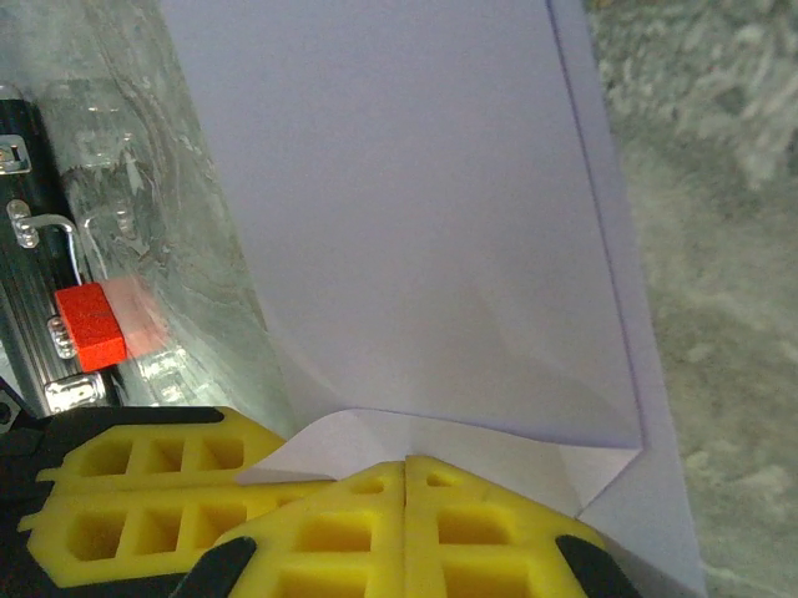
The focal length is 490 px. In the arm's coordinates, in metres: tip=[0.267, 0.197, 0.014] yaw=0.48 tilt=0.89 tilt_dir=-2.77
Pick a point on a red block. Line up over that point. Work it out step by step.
Red block: at (84, 308)
Where the gripper would land: (418, 476)
Gap right in the picture: about -0.351 m
Gap up in the picture: about -0.061 m (measured parallel to the ground, though from here the point appears above the landing spot)
Picture right, in the arm's axes = (cos(yaw), sin(yaw)) = (cos(0.48), sin(0.48)) = (0.887, 0.462)
Picture up, in the arm's axes = (-sin(yaw), cos(yaw)) = (-0.462, 0.887)
Move = gap right * picture right + gap up * picture up = -0.351 * (0.887, 0.462) + (-0.061) * (-0.462, 0.887) = (-0.283, -0.216) m
Target = tip + move = (0.267, 0.197) + (-0.283, -0.216) = (-0.016, -0.019) m
Length of the move = sqrt((-0.283)^2 + (-0.216)^2) = 0.356 m
Lined up before moving (within 0.02 m)? 0.356 >= 0.02, so no
